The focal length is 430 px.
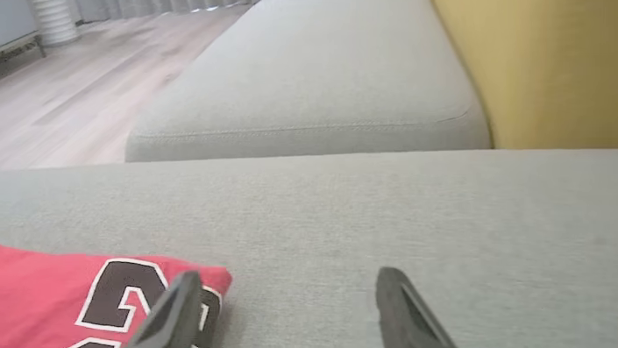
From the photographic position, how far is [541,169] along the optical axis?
39.4cm

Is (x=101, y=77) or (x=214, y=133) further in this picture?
(x=101, y=77)

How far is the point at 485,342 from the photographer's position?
0.23 meters

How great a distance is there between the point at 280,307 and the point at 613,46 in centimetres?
45.0

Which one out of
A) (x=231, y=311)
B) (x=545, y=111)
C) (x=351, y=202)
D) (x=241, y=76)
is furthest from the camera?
(x=241, y=76)

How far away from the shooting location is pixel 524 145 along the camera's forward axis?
578mm

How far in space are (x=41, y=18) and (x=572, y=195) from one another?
3.66 meters

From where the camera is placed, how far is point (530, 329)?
233 millimetres

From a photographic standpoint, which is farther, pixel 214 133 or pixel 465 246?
pixel 214 133

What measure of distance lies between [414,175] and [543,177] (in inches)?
4.15

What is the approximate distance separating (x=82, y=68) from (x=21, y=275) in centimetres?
268.0

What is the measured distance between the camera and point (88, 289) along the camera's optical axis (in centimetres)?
22.4

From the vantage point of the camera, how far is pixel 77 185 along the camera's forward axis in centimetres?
46.1

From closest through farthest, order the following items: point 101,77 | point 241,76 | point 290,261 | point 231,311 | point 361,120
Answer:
1. point 231,311
2. point 290,261
3. point 361,120
4. point 241,76
5. point 101,77

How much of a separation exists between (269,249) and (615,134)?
0.44 m

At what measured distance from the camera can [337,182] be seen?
1.302 ft

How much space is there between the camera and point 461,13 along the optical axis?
95.5 cm

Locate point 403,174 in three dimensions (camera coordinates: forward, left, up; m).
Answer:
(0.403, -0.086, -0.001)

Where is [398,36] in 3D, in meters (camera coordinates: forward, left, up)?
(0.897, -0.170, 0.260)

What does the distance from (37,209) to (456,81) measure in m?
0.60

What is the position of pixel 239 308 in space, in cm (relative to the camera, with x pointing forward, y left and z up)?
(26.4, 4.4, -8.5)

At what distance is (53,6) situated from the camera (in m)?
3.20
